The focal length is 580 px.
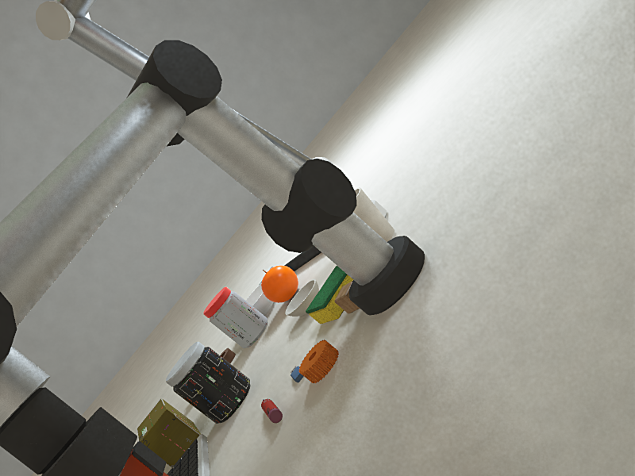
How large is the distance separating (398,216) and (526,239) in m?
0.413

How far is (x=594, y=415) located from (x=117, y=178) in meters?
0.433

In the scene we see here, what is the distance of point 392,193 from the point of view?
1.098 meters

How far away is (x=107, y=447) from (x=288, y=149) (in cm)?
65.4

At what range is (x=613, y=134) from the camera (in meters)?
0.553

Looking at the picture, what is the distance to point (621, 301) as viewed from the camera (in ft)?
1.256

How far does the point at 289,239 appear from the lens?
2.319 ft

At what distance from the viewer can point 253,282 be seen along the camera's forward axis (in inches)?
67.17

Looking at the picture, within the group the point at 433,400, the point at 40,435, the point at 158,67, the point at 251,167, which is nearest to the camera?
the point at 40,435

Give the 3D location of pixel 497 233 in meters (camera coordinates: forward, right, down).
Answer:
(0.607, 0.187, -0.005)

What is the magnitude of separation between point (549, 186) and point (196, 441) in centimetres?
65.5

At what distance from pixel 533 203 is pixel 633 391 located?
29.4 cm

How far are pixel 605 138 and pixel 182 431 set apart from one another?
76.5 cm

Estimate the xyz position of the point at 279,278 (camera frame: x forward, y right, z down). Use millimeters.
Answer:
(1133, -73, 78)

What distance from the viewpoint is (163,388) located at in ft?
5.499

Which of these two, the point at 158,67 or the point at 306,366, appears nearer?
the point at 158,67

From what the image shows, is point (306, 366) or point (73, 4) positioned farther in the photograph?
point (73, 4)

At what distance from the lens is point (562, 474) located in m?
0.324

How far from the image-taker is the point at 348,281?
0.852m

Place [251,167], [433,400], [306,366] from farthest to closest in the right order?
[306,366] → [251,167] → [433,400]

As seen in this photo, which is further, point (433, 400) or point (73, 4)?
point (73, 4)

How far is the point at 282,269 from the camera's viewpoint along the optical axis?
1147 millimetres

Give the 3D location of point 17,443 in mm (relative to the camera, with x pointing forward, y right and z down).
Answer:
(404, -208, 142)
